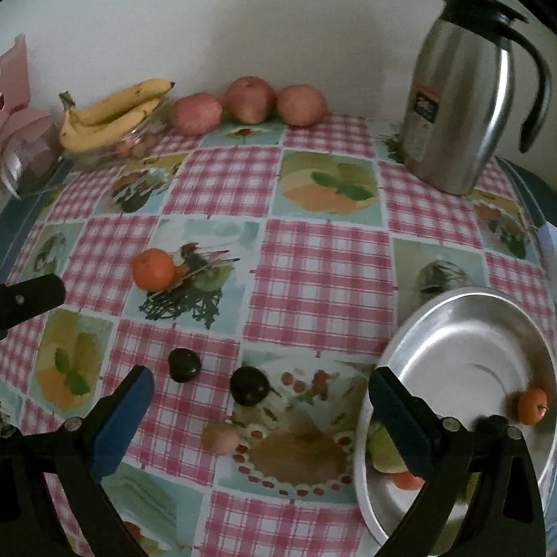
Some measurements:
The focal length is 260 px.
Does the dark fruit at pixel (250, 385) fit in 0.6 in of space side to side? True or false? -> False
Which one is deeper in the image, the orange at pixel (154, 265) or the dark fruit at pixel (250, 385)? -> orange
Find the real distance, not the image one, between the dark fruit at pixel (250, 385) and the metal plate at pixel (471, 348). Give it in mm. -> 195
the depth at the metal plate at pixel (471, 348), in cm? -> 17.4
